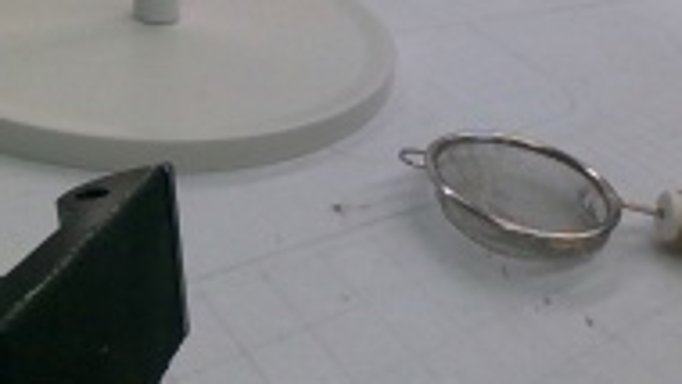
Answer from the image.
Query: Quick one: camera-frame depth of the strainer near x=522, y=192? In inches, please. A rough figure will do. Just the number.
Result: 11
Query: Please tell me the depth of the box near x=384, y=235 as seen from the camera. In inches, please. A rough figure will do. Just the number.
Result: not in view
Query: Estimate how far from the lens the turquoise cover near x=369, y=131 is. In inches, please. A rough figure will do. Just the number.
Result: no turquoise cover in this image
